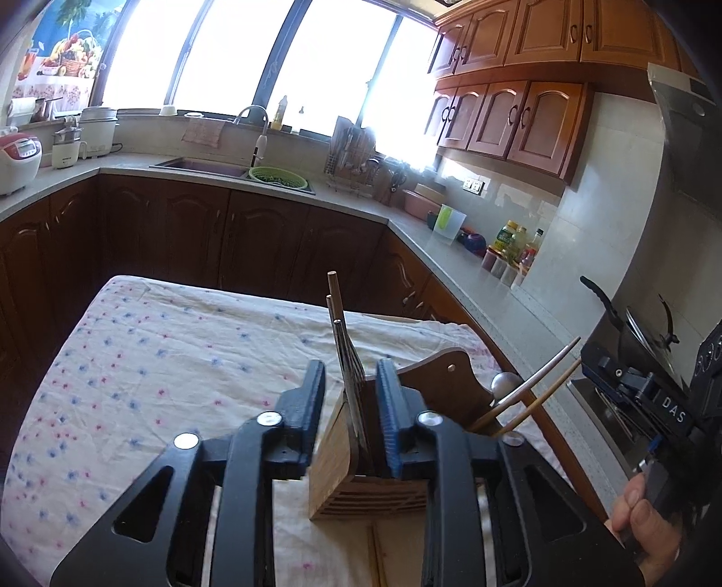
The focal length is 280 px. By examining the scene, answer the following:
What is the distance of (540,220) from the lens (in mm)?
1004

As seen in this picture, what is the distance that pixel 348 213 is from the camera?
120.4 centimetres

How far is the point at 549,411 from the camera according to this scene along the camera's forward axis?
398 mm

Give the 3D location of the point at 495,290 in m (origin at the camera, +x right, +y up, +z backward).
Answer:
(0.501, 0.020, -0.850)

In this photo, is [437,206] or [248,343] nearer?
[248,343]

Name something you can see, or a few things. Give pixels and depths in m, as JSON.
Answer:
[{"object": "wooden holder", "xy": [368, 479], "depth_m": 0.153}, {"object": "dark wooden board", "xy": [451, 384], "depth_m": 0.200}, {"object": "floral cloth", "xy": [149, 361], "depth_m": 0.285}]

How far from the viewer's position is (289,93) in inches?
56.06

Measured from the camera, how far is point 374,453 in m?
0.172

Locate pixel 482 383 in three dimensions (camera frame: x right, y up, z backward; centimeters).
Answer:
(25.9, -16.6, -47.4)

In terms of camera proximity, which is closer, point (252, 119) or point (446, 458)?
point (446, 458)

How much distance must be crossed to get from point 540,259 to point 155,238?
62.51 inches

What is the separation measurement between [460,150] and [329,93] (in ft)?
3.094

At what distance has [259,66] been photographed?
4.207ft

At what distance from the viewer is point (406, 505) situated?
193 millimetres

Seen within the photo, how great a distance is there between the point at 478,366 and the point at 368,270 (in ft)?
2.963

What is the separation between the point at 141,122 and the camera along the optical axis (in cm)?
113.4

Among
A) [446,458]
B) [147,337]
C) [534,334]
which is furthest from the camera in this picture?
[534,334]

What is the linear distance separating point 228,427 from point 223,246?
1.063m
